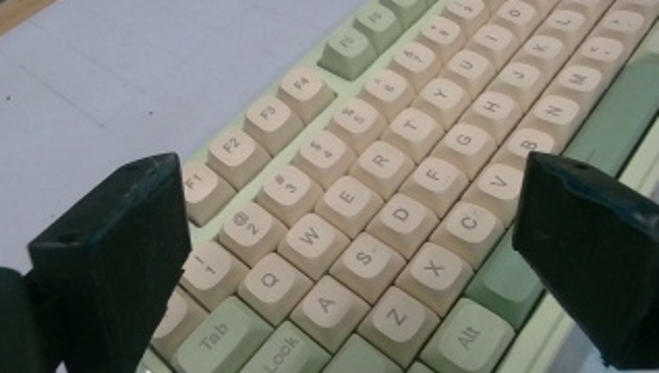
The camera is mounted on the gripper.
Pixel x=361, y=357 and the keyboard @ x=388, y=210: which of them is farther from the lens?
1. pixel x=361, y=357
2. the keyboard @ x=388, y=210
2
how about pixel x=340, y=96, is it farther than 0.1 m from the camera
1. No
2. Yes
2
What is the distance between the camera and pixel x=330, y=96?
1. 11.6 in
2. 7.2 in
2
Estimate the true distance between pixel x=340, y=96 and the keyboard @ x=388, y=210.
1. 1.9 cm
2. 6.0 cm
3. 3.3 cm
2
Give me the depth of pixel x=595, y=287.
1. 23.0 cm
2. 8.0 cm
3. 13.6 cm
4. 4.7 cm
2
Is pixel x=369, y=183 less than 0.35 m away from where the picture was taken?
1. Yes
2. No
1
